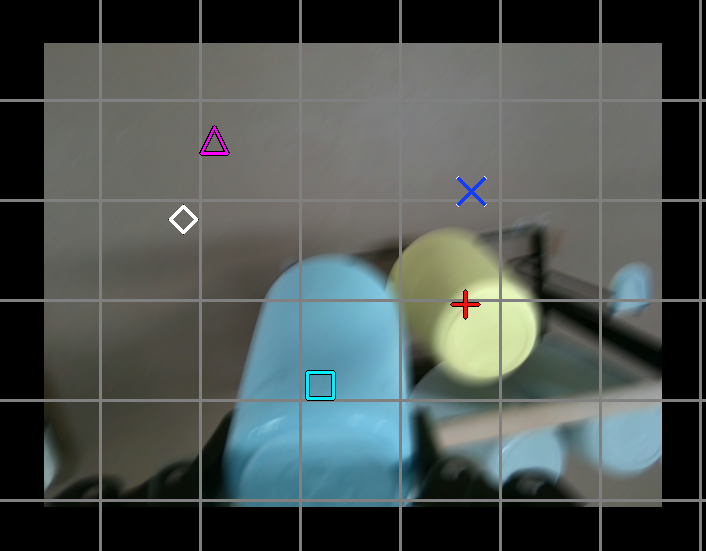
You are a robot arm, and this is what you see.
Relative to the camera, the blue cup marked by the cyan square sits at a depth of 0.120 metres.
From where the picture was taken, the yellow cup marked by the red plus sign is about 0.197 metres away.
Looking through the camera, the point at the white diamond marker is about 0.330 metres away.
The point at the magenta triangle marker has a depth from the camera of 0.319 metres.
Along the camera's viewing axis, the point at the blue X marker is 0.354 metres out.
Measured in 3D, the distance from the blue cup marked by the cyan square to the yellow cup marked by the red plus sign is 0.102 metres.
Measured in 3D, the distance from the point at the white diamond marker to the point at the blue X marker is 0.244 metres.
